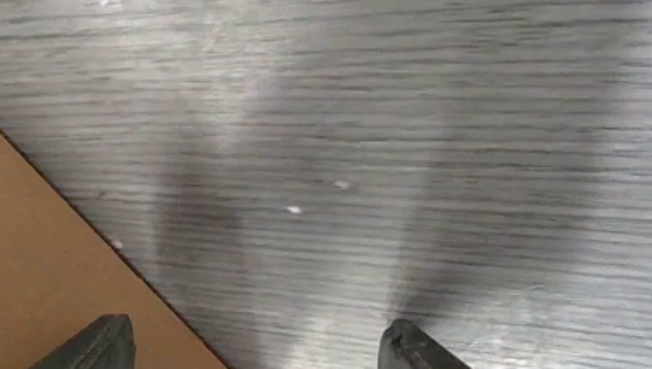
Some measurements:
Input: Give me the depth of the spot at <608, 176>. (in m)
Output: 0.121
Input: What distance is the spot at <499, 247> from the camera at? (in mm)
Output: 134
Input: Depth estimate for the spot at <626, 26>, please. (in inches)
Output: 4.3
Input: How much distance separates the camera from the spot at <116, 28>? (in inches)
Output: 5.2
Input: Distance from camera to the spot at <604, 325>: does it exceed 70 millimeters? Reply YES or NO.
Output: YES
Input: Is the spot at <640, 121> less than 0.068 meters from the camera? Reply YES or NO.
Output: NO
